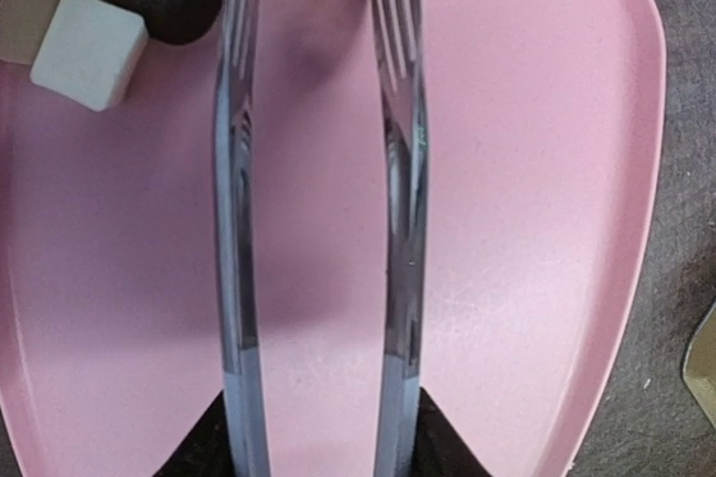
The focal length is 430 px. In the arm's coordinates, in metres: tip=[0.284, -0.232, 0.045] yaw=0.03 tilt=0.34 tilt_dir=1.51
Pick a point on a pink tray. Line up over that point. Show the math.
Pink tray: at (92, 205)
Spot straight below the gripper: (319, 345)
Error right in the image ≈ -0.070 m
Error up in the image ≈ 0.044 m
Image right, in the arm's axes = (cos(yaw), sin(yaw)) = (cos(0.03), sin(0.03)) = (1.000, 0.030)
Image up, in the arm's axes = (-sin(yaw), cos(yaw)) = (-0.030, 1.000)
Move = error right * image right + error up * image up = -0.070 * (1.000, 0.030) + 0.044 * (-0.030, 1.000) = (-0.071, 0.042) m
Goal = tip + move = (0.284, -0.232) + (-0.071, 0.042) = (0.213, -0.190) m
Length of the move = sqrt((-0.071)^2 + 0.042^2) = 0.082 m
Lined up already (within 0.02 m)? 0.082 >= 0.02, so no
